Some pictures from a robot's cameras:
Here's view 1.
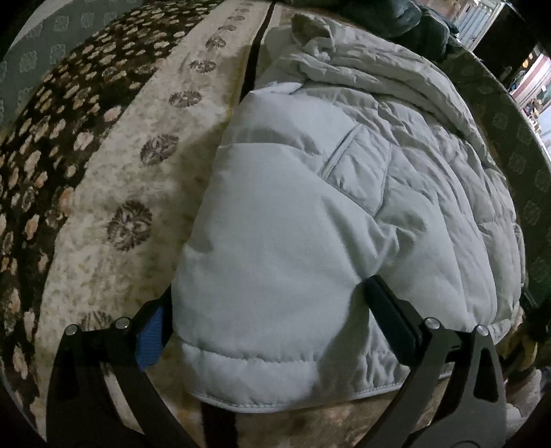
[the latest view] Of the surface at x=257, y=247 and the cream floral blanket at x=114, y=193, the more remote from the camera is the cream floral blanket at x=114, y=193.
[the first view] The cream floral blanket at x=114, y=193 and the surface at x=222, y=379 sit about 18 cm from each other.
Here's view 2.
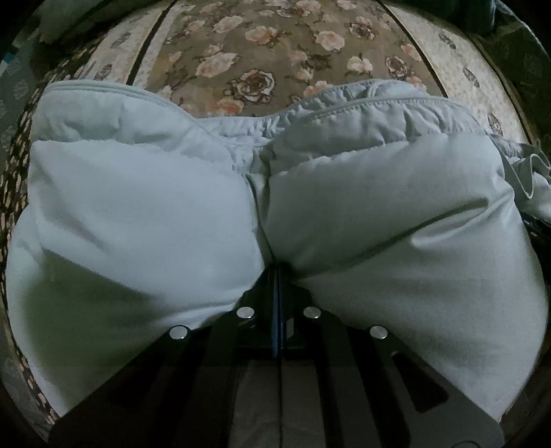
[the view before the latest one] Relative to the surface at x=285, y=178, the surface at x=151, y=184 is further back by 6 cm.
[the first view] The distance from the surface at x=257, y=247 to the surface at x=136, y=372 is 7 cm.
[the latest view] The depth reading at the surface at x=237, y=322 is 7 cm.
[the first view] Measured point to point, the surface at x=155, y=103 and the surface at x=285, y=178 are 24 cm apart.
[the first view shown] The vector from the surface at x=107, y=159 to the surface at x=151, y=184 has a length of 8 cm.
